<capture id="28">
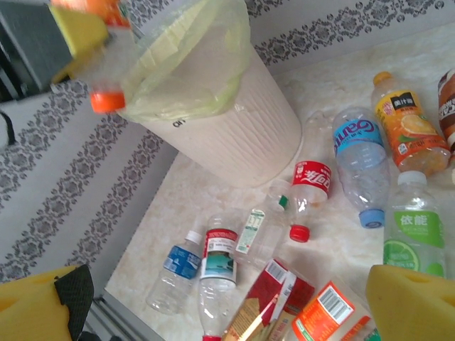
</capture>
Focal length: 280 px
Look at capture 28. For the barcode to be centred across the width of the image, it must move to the left.
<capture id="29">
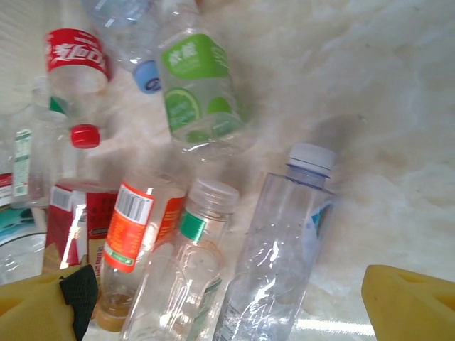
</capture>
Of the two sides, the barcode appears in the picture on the left.
